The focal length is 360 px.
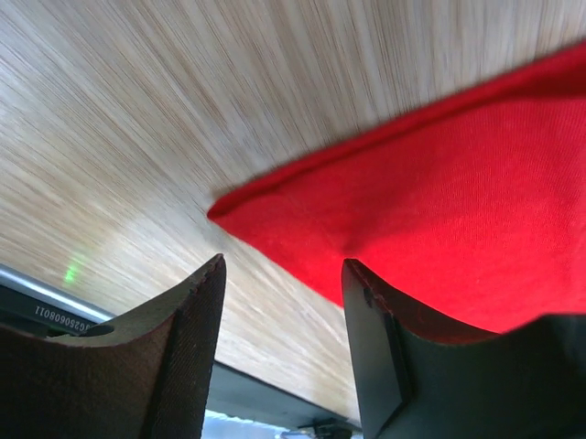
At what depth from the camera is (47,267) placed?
15.9cm

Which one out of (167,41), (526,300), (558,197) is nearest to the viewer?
(167,41)

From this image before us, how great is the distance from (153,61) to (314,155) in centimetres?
5.2

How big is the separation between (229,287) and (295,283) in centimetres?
3.4

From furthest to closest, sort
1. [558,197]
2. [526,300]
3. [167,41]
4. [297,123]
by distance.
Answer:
[526,300] → [558,197] → [297,123] → [167,41]

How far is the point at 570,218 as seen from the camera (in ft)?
0.48

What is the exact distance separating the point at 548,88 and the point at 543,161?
0.03 meters

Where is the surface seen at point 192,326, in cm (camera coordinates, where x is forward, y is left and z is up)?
(9.6, 2.7, -2.8)

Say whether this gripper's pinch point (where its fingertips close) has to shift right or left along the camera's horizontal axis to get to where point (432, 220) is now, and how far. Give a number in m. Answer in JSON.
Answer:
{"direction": "right", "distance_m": 0.059}

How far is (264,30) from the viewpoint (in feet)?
0.27

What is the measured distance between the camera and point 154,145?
0.350ft

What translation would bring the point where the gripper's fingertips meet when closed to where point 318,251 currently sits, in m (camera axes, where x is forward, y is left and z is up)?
(0.009, -0.014, 0.005)

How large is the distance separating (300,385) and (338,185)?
0.31 meters

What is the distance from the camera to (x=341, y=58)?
0.09 m

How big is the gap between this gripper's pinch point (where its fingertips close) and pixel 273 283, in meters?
0.04

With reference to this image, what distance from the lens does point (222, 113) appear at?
9.9 centimetres

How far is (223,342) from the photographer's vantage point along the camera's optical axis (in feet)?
0.83

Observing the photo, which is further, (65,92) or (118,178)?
(118,178)

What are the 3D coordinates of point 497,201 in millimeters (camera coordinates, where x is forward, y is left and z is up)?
(136, -78, 8)

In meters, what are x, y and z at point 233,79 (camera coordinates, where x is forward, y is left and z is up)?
(0.091, 0.015, 0.036)

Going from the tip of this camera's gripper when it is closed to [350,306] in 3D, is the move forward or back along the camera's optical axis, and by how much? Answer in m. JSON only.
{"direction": "back", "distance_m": 0.022}

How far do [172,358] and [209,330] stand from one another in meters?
0.04

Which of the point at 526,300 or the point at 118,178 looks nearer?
the point at 118,178

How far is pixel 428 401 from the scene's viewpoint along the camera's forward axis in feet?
0.20

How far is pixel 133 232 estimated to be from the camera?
142mm

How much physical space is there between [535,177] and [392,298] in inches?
2.90

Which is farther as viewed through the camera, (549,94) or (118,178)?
(118,178)
